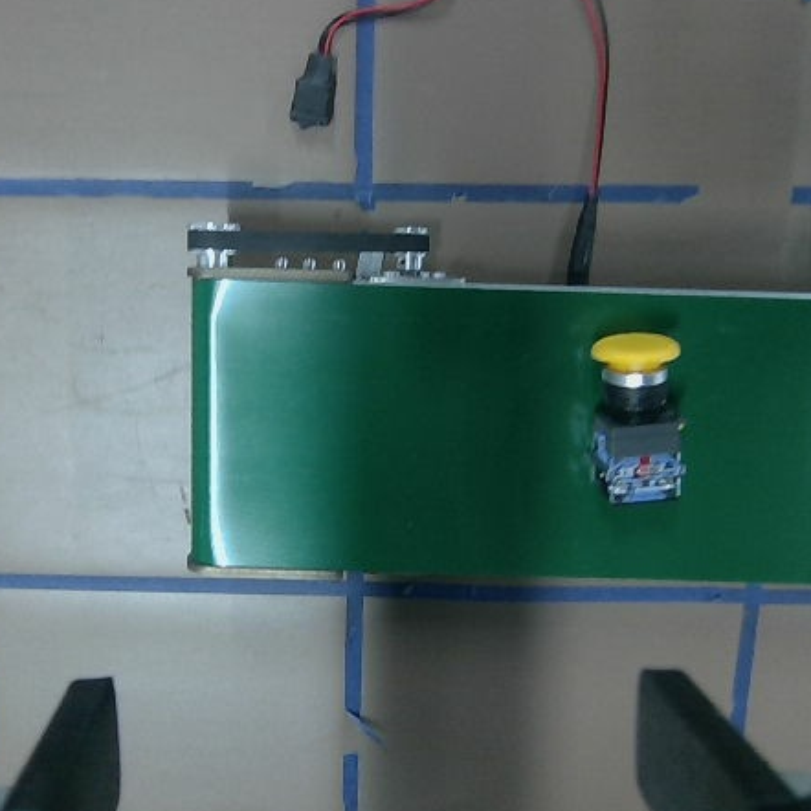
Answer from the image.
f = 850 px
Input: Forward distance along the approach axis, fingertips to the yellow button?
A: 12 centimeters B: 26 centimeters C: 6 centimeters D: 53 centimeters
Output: B
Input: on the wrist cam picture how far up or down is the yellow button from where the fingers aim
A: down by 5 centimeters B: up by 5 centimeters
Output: B
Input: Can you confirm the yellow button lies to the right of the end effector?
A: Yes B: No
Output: A
